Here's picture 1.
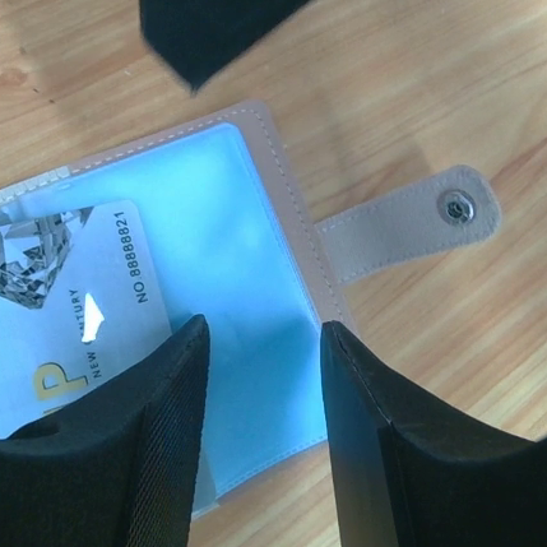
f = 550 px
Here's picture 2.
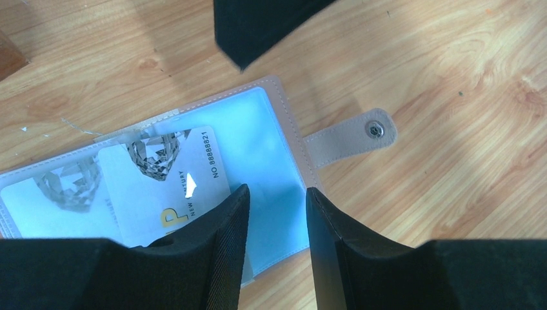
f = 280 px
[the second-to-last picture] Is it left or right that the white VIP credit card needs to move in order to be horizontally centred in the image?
Right.
